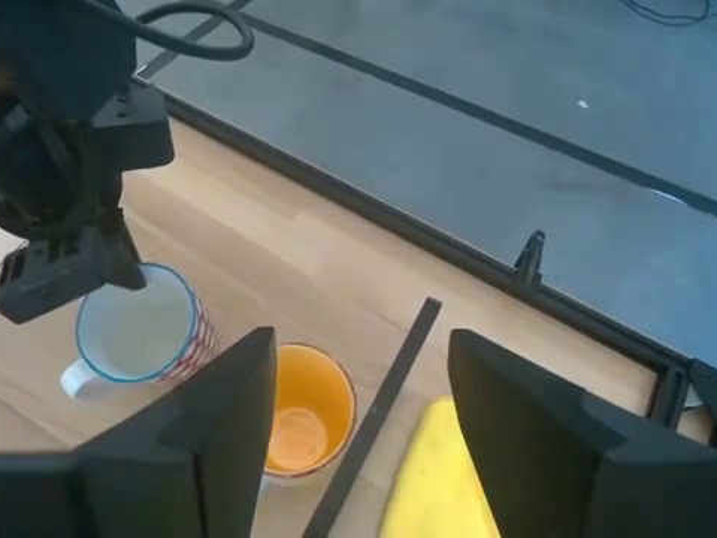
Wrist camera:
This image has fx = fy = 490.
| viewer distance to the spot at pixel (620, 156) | 1.894 metres |
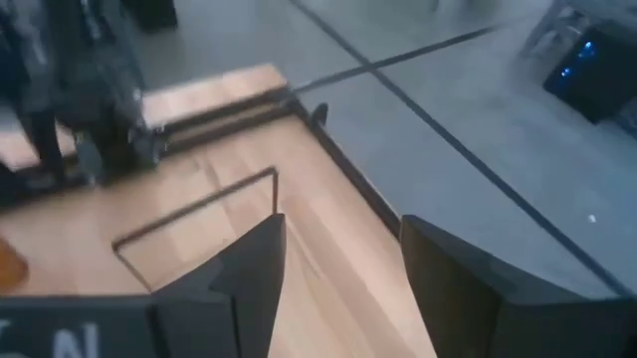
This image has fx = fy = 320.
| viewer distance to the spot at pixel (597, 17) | 2.333 metres |
